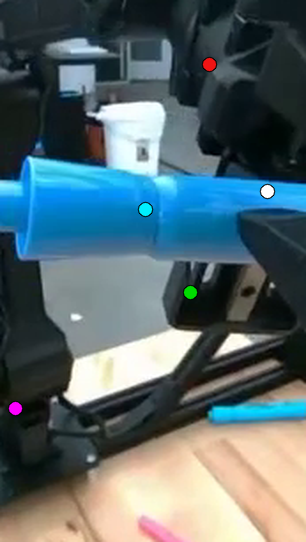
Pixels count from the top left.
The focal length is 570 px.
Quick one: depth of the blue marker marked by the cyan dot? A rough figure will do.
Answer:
4 in
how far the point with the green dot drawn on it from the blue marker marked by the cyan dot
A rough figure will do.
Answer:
4 in
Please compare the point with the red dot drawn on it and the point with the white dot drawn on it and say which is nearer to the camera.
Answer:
the point with the white dot drawn on it
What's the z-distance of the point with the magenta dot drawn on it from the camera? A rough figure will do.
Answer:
24 in
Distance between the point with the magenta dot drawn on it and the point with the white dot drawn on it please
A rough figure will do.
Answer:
21 in
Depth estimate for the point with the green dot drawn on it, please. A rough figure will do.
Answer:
8 in
